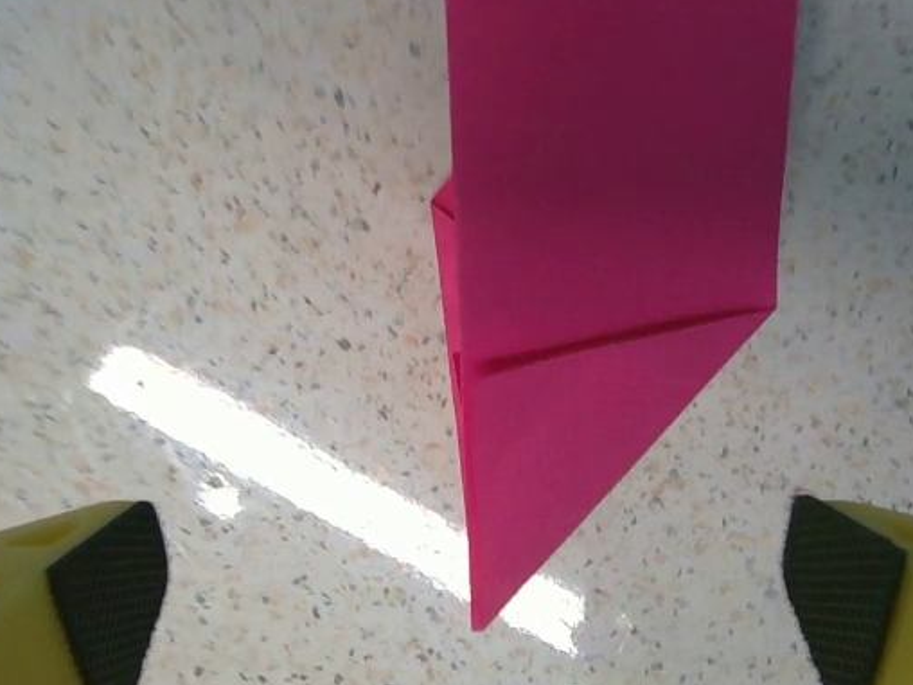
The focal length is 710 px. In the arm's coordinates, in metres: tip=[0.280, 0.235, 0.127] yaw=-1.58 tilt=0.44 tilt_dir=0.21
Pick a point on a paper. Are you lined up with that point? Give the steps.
Paper: at (604, 213)
Spot straight below the gripper: (512, 390)
Offset right in the picture ≈ 0.025 m
Offset up in the picture ≈ 0.047 m
Picture right, in the arm's axes = (cos(yaw), sin(yaw)) = (cos(-1.58), sin(-1.58)) = (-0.009, -1.000)
Picture up, in the arm's axes = (-sin(yaw), cos(yaw)) = (1.000, -0.009)
Move = offset right × picture right + offset up × picture up = 0.025 × (-0.009, -1.000) + 0.047 × (1.000, -0.009) = (0.047, -0.025) m
Target = tip + move = (0.280, 0.235) + (0.047, -0.025) = (0.327, 0.210) m
Distance to move = √(0.047² + (-0.025)²) = 0.053 m
Lined up (within 0.02 m)? 0.053 ≥ 0.02, so no
